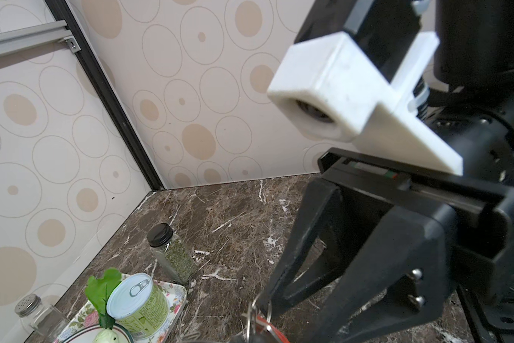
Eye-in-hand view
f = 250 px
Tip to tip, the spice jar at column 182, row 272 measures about 11.3 centimetres.
